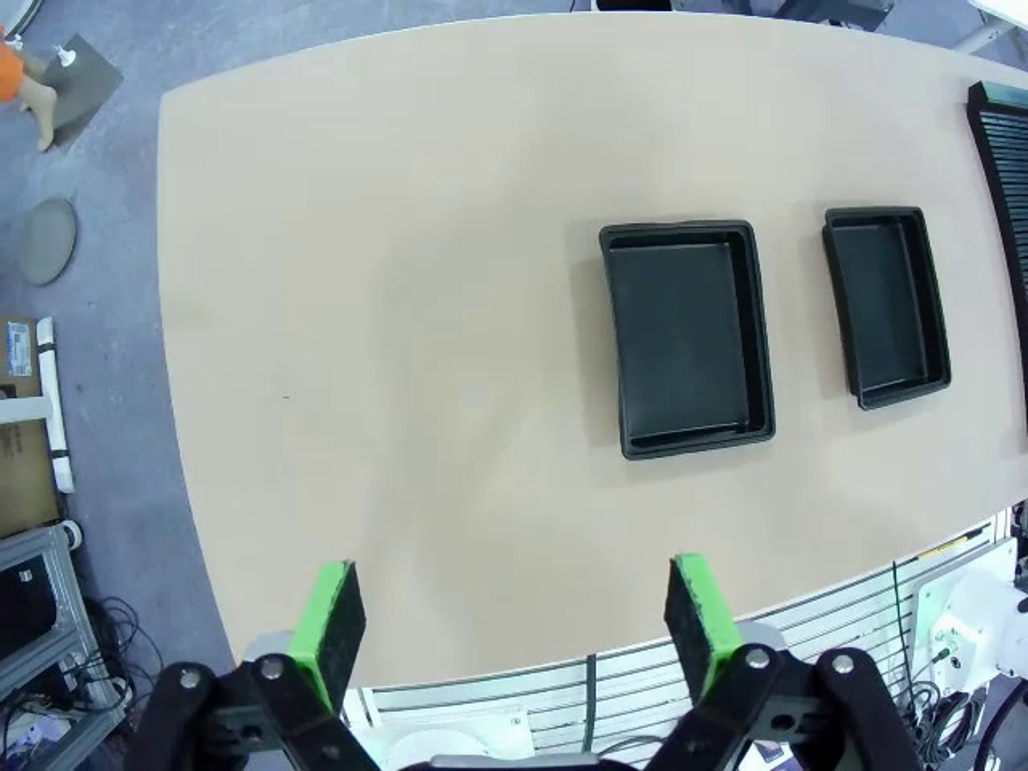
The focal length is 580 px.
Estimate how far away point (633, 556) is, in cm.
49.1
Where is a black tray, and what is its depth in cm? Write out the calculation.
Location: (694, 376)
Opposite edges: (676, 225), (700, 449)
Span in pixels = √((700 - 676)² + (449 - 225)²) = 225 px
True span ≈ 18.7 cm
Distance = focal length × true span / span in pixels = 580 × 18.7 / 225 = 48.2 cm
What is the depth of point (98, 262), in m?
1.261
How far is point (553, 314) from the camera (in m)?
0.478
